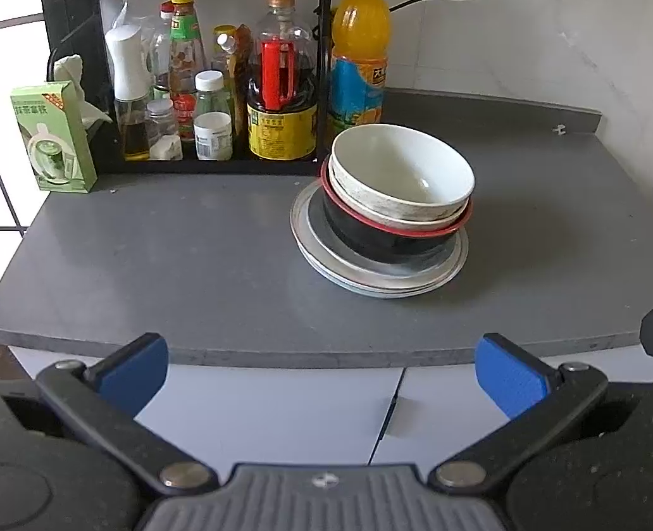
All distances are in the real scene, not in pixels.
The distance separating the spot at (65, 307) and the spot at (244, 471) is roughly 49.3 cm.
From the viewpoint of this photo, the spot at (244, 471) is 6.1 cm away.
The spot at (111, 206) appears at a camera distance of 58.8 cm.
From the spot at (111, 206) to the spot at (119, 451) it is 59.3 cm.
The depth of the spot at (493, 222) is 60.5 cm.
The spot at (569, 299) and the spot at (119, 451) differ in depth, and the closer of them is the spot at (119, 451).
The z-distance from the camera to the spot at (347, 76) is 58.8 cm.
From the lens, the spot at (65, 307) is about 46.7 cm away.
